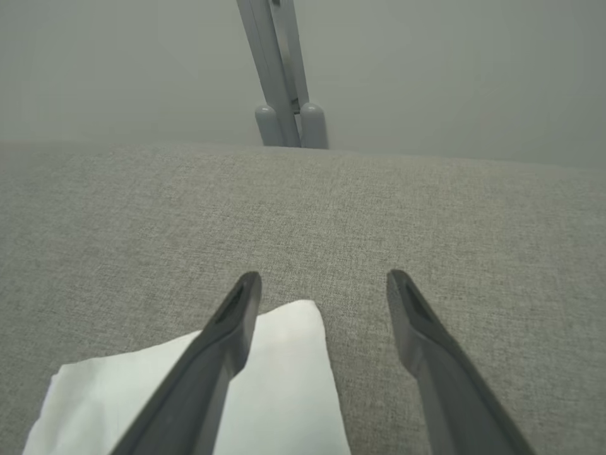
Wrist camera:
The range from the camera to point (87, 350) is 153mm.
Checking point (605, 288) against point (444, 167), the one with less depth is point (605, 288).
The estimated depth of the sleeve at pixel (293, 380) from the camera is 129mm.
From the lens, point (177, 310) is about 161mm away.
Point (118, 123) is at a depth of 644mm.
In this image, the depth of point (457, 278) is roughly 155mm.
